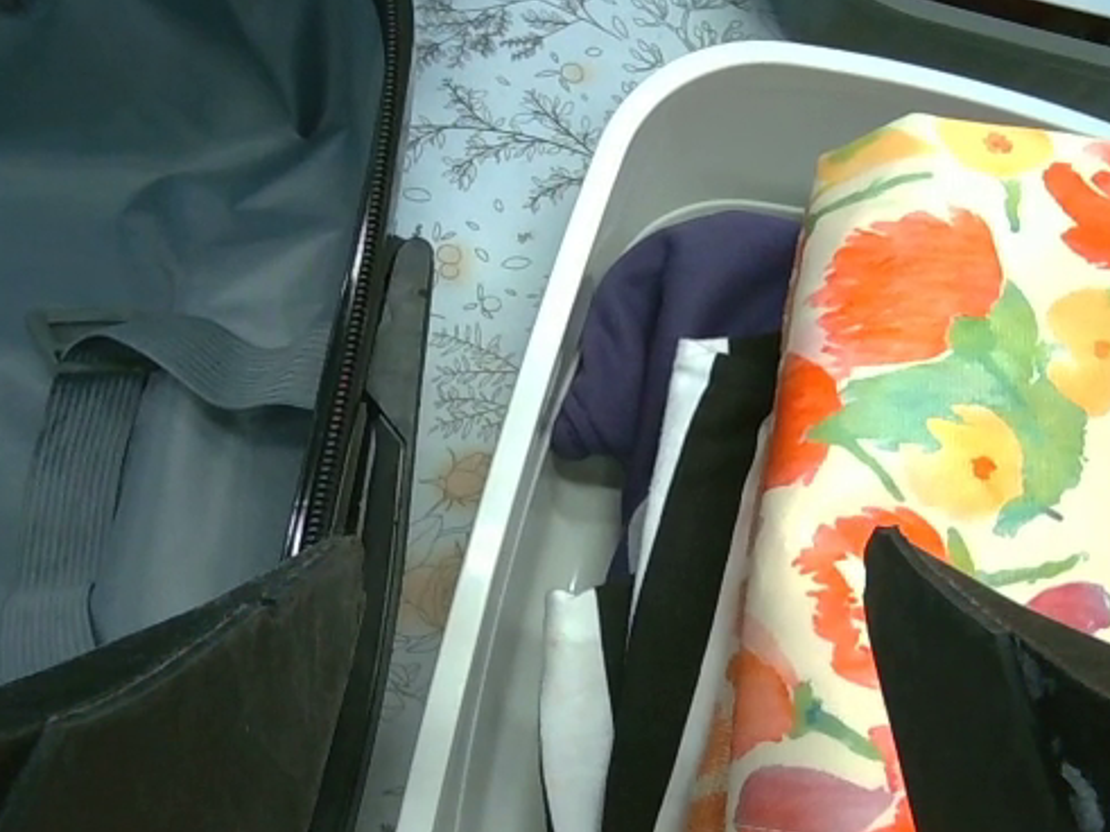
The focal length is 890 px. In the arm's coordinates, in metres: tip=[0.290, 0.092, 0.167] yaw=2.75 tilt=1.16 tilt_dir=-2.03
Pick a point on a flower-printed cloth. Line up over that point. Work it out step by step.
Flower-printed cloth: pixel (1063, 367)
Where the gripper would land: (571, 602)
Gap right in the picture ≈ 0.107 m
Gap up in the picture ≈ 0.050 m
Picture right, in the arm's axes = (cos(yaw), sin(yaw)) = (cos(2.75), sin(2.75)) = (-0.924, 0.382)
Picture up, in the arm's axes = (-sin(yaw), cos(yaw)) = (-0.382, -0.924)
Move = gap right × picture right + gap up × picture up = 0.107 × (-0.924, 0.382) + 0.050 × (-0.382, -0.924) = (-0.118, -0.005) m
New position = tip + move = (0.290, 0.092) + (-0.118, -0.005) = (0.172, 0.087) m
Length of the move = √((-0.118)² + (-0.005)²) = 0.118 m
Lined up already (within 0.02 m)? 0.118 ≥ 0.02, so no
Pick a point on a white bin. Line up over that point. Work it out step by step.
White bin: pixel (726, 127)
Where the gripper would land: (571, 602)
Gap right in the picture ≈ 0.049 m
Gap up in the picture ≈ 0.154 m
Picture right, in the arm's axes = (cos(yaw), sin(yaw)) = (cos(2.75), sin(2.75)) = (-0.924, 0.382)
Picture up, in the arm's axes = (-sin(yaw), cos(yaw)) = (-0.382, -0.924)
Move = gap right × picture right + gap up × picture up = 0.049 × (-0.924, 0.382) + 0.154 × (-0.382, -0.924) = (-0.104, -0.124) m
New position = tip + move = (0.290, 0.092) + (-0.104, -0.124) = (0.186, -0.032) m
Length of the move = √((-0.104)² + (-0.124)²) = 0.162 m
Lined up already (within 0.02 m)? 0.162 ≥ 0.02, so no
